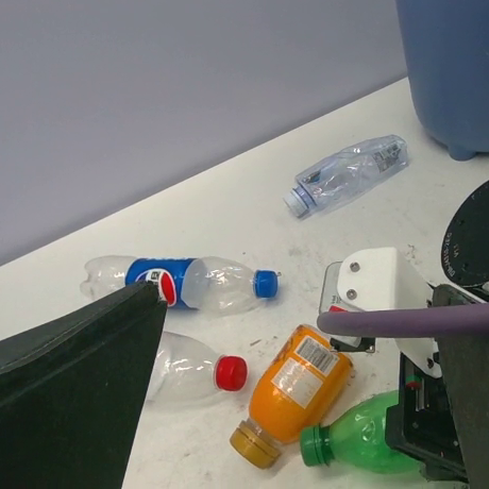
**Question:** Project the centers of the blue-labelled bottle seen at (211, 284) and the orange bottle seen at (304, 377) onto the image's horizontal axis. Which end of the resulting interval, left or right, comes from the orange bottle seen at (304, 377)?
**Answer:** right

**Question:** Which way do you tap the blue-labelled bottle seen at (211, 284), left or right in this view, to close the gap between it and the green bottle seen at (348, 441)?
**Answer:** right

**Question:** In OpenGL-style texture coordinates with v = 0 at the bottom of the image, which has the smaller v, the green bottle seen at (348, 441) or the blue-labelled bottle seen at (211, 284)?
**Answer:** the green bottle

